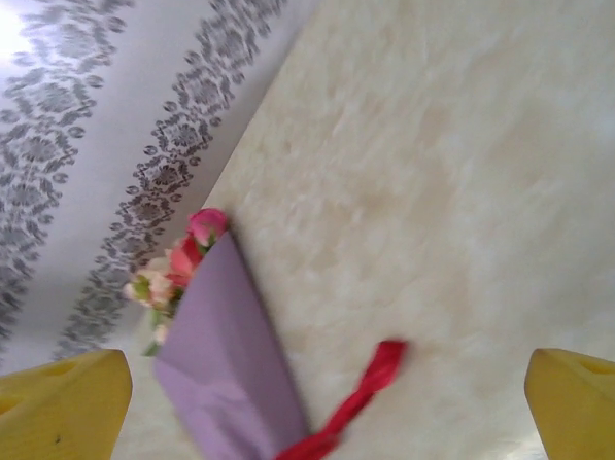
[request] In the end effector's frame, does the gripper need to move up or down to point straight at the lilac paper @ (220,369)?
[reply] down
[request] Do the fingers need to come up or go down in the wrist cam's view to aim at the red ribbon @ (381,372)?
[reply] down
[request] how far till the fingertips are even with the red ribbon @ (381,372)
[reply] 16.4 cm
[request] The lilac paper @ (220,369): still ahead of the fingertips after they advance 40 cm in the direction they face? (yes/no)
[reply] no
